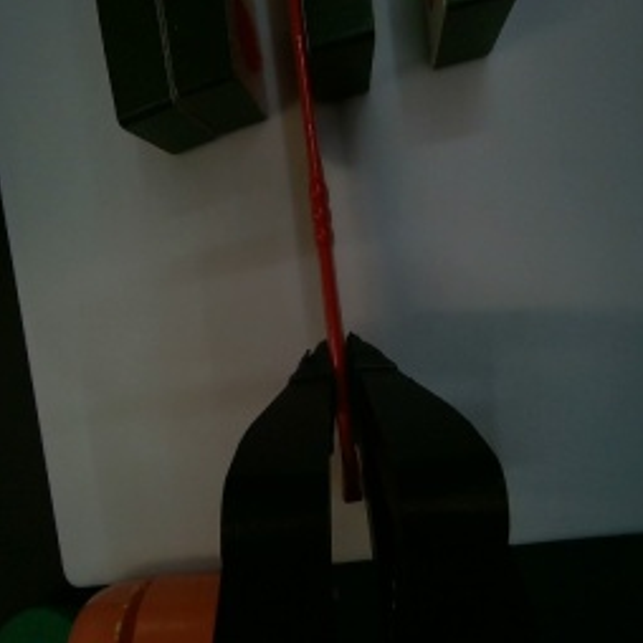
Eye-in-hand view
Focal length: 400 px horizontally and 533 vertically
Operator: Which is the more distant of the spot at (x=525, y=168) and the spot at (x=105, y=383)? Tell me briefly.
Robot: the spot at (x=105, y=383)
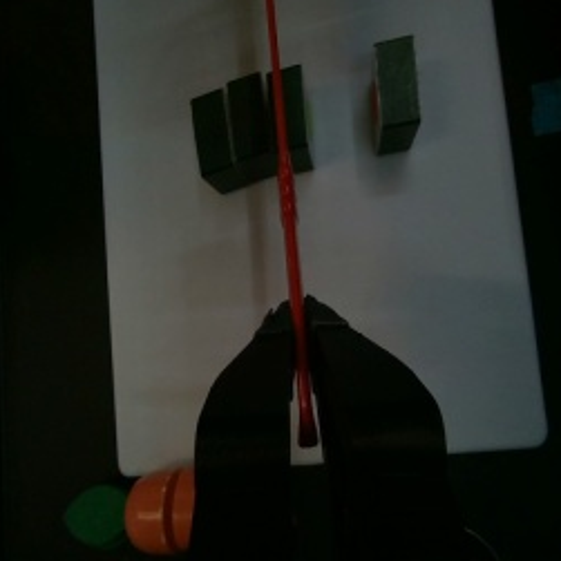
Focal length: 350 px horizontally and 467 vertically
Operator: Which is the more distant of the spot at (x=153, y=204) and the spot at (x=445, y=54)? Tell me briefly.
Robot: the spot at (x=153, y=204)
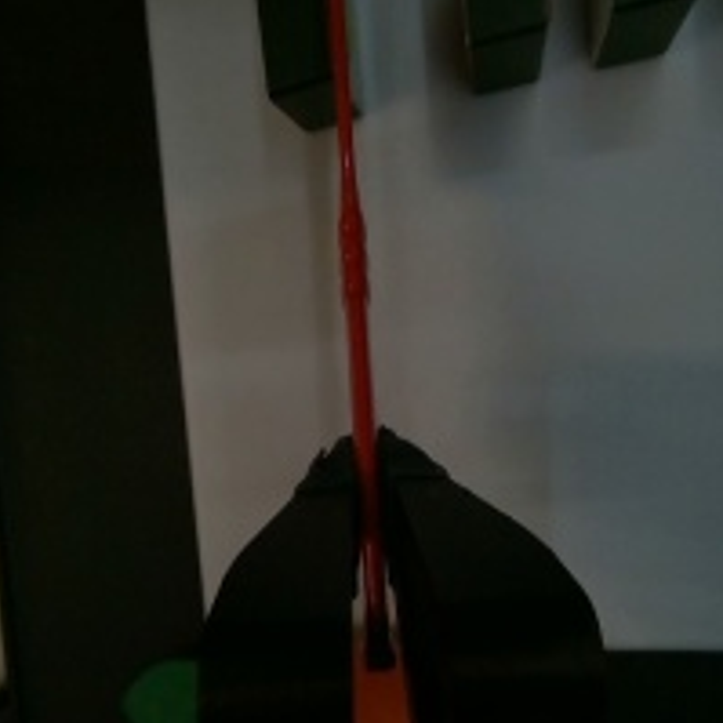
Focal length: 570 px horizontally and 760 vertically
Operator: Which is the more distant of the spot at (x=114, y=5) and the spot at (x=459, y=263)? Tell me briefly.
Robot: the spot at (x=114, y=5)
